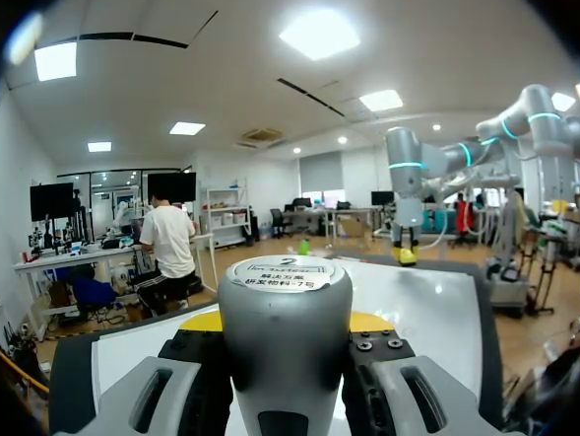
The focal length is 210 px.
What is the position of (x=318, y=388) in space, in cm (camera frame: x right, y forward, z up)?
(1.1, 6.2, -6.7)

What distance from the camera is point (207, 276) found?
2.963 meters

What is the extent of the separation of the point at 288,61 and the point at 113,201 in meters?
5.337

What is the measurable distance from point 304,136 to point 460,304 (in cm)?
484.8

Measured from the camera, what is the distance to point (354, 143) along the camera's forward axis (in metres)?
5.016

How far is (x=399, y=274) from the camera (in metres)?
0.607

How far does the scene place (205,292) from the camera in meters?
2.345

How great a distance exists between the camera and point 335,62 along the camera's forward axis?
6.304 ft

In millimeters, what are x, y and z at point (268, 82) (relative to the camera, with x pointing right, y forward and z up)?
(-290, 2355, 1813)

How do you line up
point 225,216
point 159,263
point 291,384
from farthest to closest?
point 225,216 > point 159,263 > point 291,384

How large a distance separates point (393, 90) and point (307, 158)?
3.746 metres

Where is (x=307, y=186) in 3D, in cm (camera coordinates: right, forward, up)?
(52.0, 607.8, 91.2)

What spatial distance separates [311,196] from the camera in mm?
6007

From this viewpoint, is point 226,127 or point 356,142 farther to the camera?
point 356,142

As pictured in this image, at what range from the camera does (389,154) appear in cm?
54.2

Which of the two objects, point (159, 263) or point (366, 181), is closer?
point (159, 263)

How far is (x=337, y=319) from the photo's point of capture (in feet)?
0.214

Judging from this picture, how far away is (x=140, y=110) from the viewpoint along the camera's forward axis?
2.360 m

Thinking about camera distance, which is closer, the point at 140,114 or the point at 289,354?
the point at 289,354

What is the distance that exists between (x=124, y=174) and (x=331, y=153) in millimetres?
5853

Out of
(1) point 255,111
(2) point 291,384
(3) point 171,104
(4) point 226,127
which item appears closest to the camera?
(2) point 291,384

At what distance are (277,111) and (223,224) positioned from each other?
2881mm

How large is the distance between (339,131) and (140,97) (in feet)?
12.869
